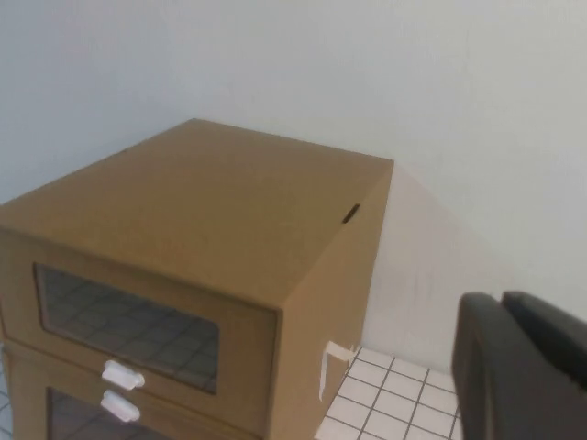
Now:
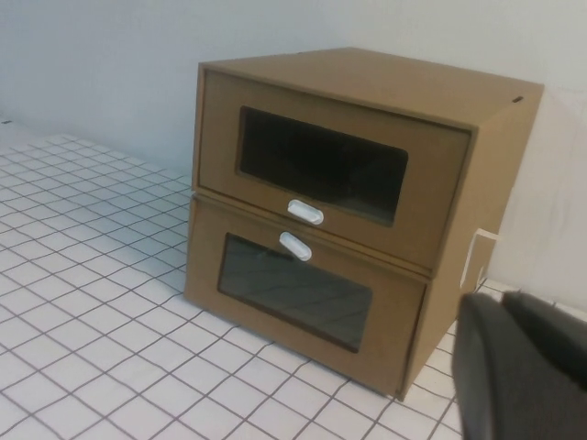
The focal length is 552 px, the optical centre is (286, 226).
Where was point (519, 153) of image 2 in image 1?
[373, 237]
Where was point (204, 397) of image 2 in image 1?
out of view
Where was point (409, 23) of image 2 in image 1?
[255, 92]
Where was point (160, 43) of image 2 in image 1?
out of view
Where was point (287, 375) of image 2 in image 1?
out of view
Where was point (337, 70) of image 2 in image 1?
[159, 186]
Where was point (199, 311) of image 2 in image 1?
out of view
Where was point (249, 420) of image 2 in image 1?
out of view
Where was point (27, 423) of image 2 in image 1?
out of view
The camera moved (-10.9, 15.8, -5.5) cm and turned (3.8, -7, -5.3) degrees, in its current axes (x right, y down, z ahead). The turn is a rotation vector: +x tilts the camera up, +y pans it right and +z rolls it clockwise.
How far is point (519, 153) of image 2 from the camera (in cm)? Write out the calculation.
In image 1: (373, 237)
Lens distortion: small
Without the rotation = (373, 237) rotated by (-3.8, 7, 5.3) degrees = (441, 286)
Parallax in y = 286 − 153 = 133 px
Pixels from centre = 286 − 226 = 60 px
Depth = (focal length × move down − pixels from centre × move ahead) ÷ parallax = (552 × 15.8 − 60 × (-5.5)) ÷ 133 = (8721.6 − (-330)) ÷ 133 = 9051.6 ÷ 133 = 68.1 cm
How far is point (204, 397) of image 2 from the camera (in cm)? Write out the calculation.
In image 1: out of view, so can't triangulate
Depth ≈ 51.4 cm
